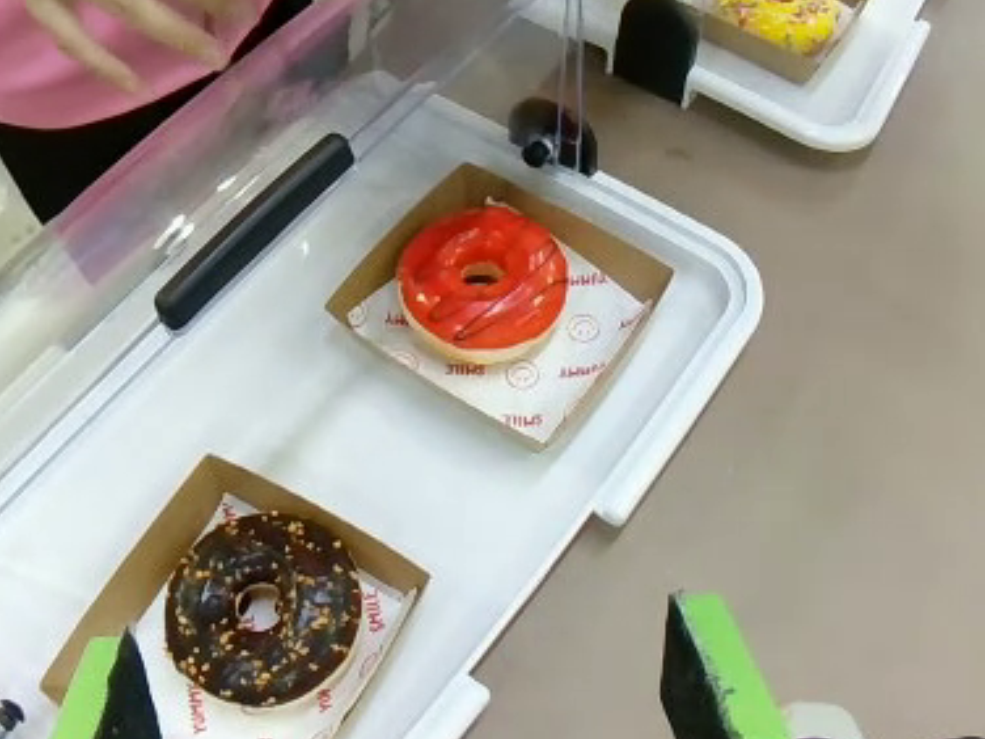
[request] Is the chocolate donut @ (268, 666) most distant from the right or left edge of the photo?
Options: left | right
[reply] right
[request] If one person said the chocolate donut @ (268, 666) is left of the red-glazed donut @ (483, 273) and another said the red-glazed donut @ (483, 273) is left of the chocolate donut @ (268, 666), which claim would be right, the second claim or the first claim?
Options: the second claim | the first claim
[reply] the first claim
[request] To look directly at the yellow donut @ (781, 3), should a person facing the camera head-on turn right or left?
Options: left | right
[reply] left
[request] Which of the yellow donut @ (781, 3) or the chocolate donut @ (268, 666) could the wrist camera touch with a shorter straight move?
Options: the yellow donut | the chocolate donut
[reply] the chocolate donut
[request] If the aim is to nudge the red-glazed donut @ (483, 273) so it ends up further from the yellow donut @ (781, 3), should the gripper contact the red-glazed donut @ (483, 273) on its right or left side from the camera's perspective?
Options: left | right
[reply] right
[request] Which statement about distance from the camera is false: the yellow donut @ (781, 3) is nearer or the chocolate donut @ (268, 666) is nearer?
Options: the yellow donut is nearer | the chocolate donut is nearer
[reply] the yellow donut is nearer
